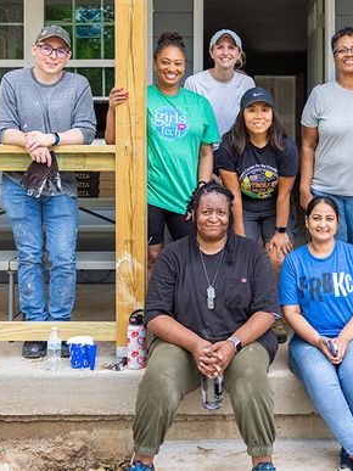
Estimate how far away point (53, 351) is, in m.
3.701
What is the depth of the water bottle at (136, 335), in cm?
370.1
